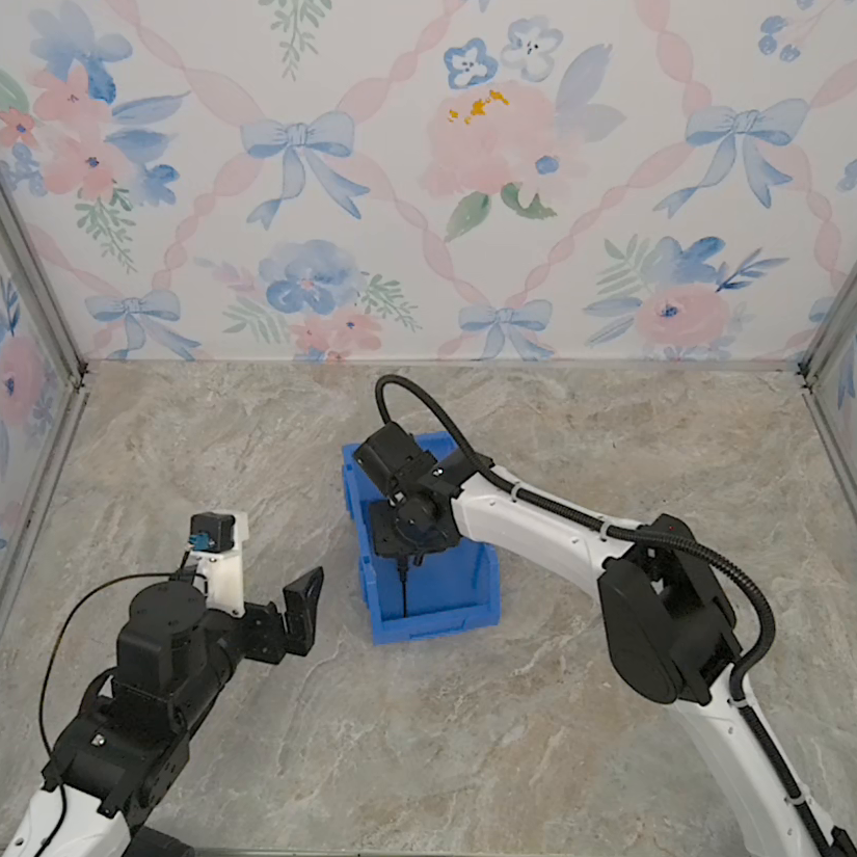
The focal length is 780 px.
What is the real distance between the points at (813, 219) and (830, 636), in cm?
55.3
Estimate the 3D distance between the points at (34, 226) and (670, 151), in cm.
85.5
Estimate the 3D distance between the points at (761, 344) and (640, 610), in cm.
81.6
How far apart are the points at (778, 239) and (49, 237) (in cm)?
101.9
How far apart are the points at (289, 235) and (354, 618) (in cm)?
52.9
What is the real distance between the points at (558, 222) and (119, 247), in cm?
61.4
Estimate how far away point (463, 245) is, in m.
1.09
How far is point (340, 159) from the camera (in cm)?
99.6
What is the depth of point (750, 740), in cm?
62.7
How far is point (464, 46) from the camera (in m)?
0.89
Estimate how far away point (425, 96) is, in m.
0.93
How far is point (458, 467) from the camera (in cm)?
75.5
